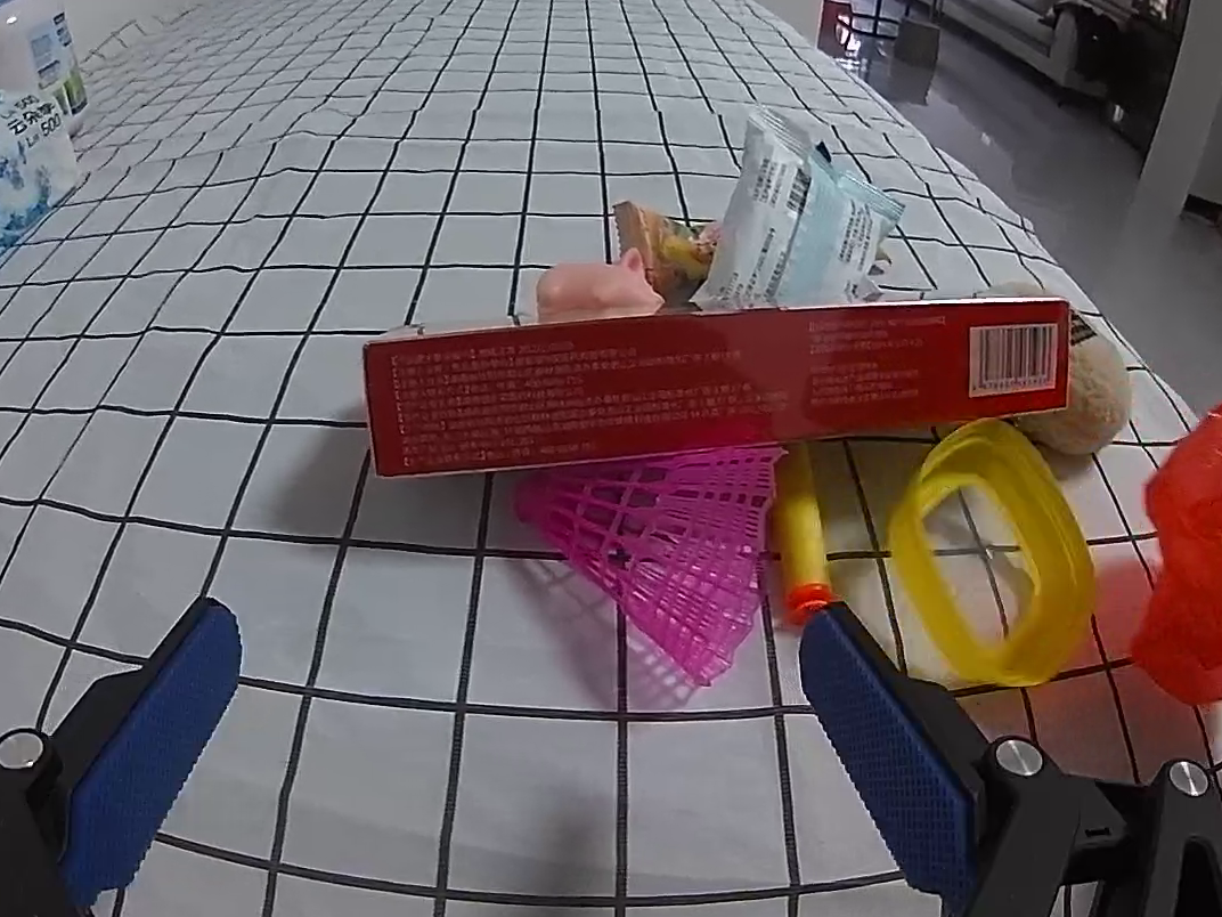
**If the camera turned away from the white jar by mistake, from which edge of the view would the white jar leave, right or left?
[a] right
[b] left**
[b] left

**Would someone who claims the white jar lies left of the image centre be mistaken?
[a] yes
[b] no**
[b] no

